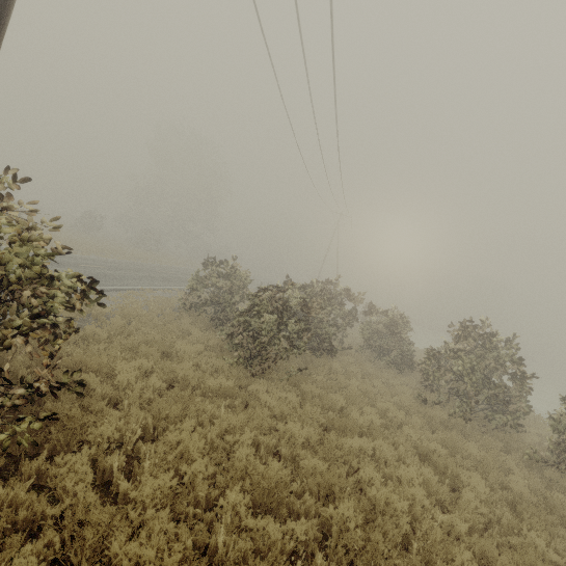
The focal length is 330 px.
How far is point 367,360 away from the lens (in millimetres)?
16381

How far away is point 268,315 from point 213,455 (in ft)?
15.1

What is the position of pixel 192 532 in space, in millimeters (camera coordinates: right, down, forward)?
(-1157, 3231, 4532)

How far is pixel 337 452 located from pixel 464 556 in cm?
252

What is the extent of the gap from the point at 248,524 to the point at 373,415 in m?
5.26

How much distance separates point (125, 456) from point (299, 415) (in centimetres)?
385

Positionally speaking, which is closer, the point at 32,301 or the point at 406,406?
the point at 32,301

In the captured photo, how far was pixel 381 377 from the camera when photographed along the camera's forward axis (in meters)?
13.9

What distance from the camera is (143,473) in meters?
5.13

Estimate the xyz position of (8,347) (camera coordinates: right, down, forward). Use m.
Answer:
(-3.30, 0.77, 4.26)

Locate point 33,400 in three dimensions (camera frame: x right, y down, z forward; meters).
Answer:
(-4.08, 1.92, 5.81)

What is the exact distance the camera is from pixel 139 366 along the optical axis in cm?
861

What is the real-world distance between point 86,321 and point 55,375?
4694 mm

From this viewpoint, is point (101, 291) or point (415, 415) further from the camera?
point (415, 415)

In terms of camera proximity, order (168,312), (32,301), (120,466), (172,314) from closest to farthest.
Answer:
(32,301)
(120,466)
(172,314)
(168,312)

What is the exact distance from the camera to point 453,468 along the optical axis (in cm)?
711

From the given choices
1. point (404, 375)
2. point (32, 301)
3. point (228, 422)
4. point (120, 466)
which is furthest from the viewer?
point (404, 375)

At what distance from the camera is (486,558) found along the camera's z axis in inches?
216

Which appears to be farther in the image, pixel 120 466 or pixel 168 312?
pixel 168 312

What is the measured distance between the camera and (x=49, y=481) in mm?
4417
